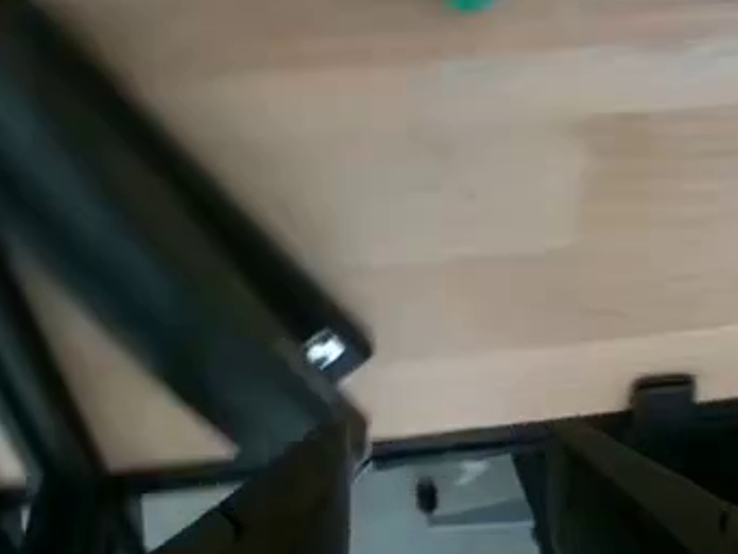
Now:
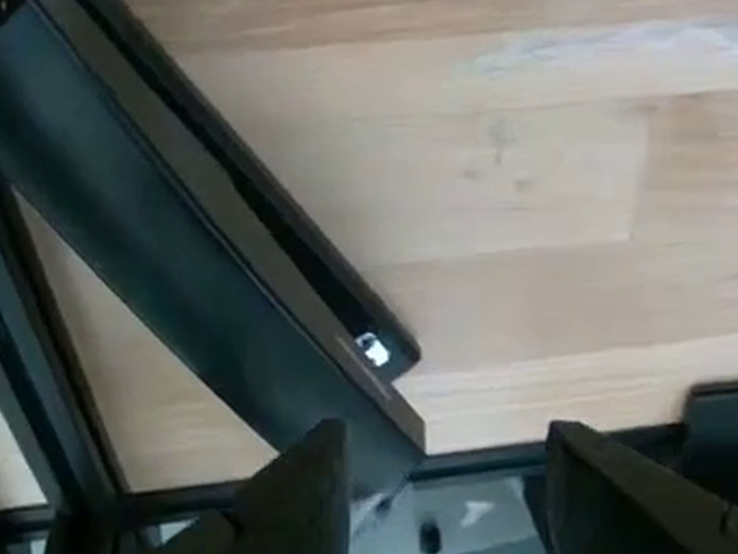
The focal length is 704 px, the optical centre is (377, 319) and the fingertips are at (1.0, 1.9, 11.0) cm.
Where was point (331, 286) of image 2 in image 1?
[281, 297]
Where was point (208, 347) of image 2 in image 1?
[170, 355]
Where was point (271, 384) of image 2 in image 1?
[229, 385]
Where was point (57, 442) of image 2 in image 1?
[38, 430]
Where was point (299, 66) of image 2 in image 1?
[248, 91]
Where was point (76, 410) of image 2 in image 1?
[55, 400]
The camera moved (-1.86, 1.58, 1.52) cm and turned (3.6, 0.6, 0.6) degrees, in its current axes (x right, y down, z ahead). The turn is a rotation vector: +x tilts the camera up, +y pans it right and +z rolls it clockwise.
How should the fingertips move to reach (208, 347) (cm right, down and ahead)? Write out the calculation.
Match in image 1: (170, 355)
Lens distortion: small
With the camera's turn undone = (170, 355) rotated by (-3.6, -0.6, -0.6) degrees = (161, 402)
Shift in y = 402 − 347 = 55 px
Pixels from centre = 402 − 319 = 83 px
Depth = (focal length × move down − pixels from centre × move ahead) ÷ shift = (704 × 1.58 − 83 × 1.52) ÷ 55 = (1112.32 − 126.16) ÷ 55 = 986.16 ÷ 55 = 17.9 cm
Right of the camera = (x − centre x) × depth ÷ focal length = (208 − 377) × 17.9 ÷ 704 = -4.3 cm
Down from the camera = (y − centre y) × depth ÷ focal length = (347 − 319) × 17.9 ÷ 704 = 0.7 cm
Offset = (right, down, depth) − fingertips = (-4.3, 0.7, 17.9) − (1.0, 1.9, 11.0) = (-5.3, -1.2, 6.9) cm
Between the fingers? no
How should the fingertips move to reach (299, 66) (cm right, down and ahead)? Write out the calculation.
Match in image 1: (248, 91)
Lens distortion: small
With the camera's turn undone = (248, 91) rotated by (-3.6, -0.6, -0.6) degrees = (241, 140)
Shift in y = 140 − 66 = 74 px
Pixels from centre = 140 − 319 = -179 px
Depth = (focal length × move down − pixels from centre × move ahead) ÷ shift = (704 × 1.58 − (-179) × 1.52) ÷ 74 = (1112.32 − (-272.08)) ÷ 74 = 1384.4 ÷ 74 = 18.7 cm
Right of the camera = (x − centre x) × depth ÷ focal length = (299 − 377) × 18.7 ÷ 704 = -2.1 cm
Down from the camera = (y − centre y) × depth ÷ focal length = (66 − 319) × 18.7 ÷ 704 = -6.7 cm
Offset = (right, down, depth) − fingertips = (-2.1, -6.7, 18.7) − (1.0, 1.9, 11.0) = (-3.1, -8.6, 7.7) cm
Between the fingers? no
